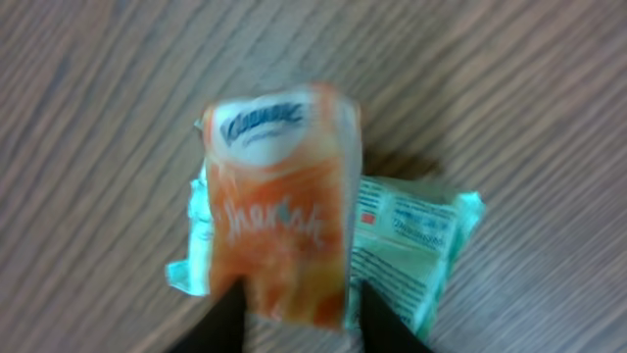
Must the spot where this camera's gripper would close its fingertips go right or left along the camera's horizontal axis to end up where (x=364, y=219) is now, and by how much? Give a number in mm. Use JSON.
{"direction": "right", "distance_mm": 22}

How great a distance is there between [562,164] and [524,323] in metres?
0.083

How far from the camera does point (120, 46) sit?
5.69 inches

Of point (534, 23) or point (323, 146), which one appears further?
point (534, 23)

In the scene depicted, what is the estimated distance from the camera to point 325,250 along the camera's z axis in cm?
9.6

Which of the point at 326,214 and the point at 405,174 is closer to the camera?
the point at 326,214

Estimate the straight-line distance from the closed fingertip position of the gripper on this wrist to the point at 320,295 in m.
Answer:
0.004

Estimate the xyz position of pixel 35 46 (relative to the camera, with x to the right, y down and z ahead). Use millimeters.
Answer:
(-127, -59, 146)

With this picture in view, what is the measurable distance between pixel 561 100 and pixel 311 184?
130mm

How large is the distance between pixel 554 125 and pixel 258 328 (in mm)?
177

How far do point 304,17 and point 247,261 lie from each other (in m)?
0.107

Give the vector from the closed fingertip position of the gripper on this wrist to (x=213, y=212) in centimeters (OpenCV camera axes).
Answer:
(-3.1, -2.3, 0.6)

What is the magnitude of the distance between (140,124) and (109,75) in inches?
1.03

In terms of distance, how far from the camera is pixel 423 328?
0.411ft

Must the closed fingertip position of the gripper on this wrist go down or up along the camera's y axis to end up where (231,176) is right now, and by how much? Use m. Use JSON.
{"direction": "up", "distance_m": 0.035}

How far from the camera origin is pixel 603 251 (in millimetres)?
155

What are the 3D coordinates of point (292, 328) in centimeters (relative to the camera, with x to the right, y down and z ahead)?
(-1.0, 8.1, 16.8)

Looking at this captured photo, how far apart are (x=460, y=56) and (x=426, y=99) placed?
2.4cm

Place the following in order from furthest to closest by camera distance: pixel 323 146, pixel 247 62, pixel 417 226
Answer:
1. pixel 247 62
2. pixel 417 226
3. pixel 323 146

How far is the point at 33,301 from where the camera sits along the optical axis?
0.169 metres

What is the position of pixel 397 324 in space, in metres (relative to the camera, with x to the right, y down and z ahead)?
(0.018, 0.030, 0.065)

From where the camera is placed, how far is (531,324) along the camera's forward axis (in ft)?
0.534

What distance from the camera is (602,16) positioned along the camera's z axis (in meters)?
0.138

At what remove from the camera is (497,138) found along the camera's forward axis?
0.147 meters

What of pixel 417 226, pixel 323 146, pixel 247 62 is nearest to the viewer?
pixel 323 146

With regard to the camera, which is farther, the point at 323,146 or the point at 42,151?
the point at 42,151

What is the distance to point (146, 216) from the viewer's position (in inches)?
6.24
